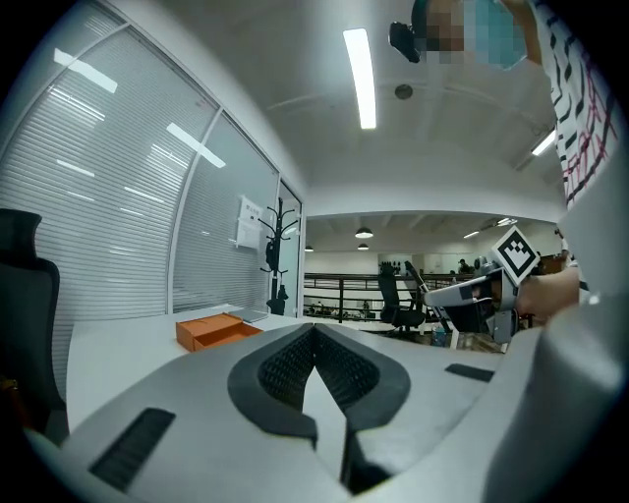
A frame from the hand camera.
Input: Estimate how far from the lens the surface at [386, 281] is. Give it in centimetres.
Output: 205 cm
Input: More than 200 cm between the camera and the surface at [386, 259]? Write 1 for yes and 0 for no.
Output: 1
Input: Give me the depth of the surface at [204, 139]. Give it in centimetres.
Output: 82 cm
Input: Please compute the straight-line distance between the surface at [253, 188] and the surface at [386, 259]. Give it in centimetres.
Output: 487 cm
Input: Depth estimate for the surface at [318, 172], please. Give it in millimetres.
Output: 3031 mm
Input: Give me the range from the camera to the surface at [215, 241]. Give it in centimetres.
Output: 104 cm
